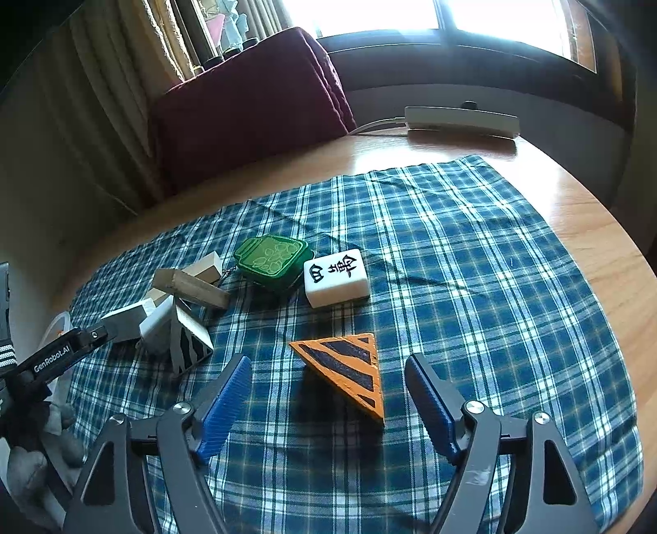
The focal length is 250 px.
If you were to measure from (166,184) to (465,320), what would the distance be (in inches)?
27.46

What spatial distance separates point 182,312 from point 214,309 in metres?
0.043

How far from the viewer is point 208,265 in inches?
7.96

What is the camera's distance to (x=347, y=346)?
4.47 inches

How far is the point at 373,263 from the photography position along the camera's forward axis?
177 millimetres

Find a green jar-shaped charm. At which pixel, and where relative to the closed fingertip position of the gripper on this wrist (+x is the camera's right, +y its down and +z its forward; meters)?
(273, 261), offset (-0.041, -0.055, 0.047)

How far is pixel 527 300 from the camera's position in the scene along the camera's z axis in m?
0.127

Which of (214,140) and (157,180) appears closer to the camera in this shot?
(214,140)

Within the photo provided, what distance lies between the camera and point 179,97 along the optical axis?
35.0 cm

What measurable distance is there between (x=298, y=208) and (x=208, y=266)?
4.33 inches

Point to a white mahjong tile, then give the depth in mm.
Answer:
(335, 277), 155 mm

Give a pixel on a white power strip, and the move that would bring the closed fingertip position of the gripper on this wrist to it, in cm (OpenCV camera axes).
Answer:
[460, 119], offset (19.8, -29.2, 15.3)

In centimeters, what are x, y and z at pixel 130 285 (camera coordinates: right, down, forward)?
(-26.8, -0.3, 26.1)

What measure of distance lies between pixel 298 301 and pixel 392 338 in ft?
0.230

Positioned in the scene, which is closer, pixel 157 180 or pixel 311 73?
pixel 311 73

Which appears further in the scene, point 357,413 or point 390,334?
point 390,334

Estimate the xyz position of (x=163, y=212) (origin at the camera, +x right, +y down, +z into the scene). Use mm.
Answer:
(-319, -145, 391)

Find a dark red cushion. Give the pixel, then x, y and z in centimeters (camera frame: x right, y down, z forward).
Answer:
[246,107], at (-15.5, -33.7, 36.3)

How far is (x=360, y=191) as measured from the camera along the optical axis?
9.69 inches

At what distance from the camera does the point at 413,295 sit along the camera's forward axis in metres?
0.154

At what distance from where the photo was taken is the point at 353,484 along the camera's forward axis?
0.310 ft
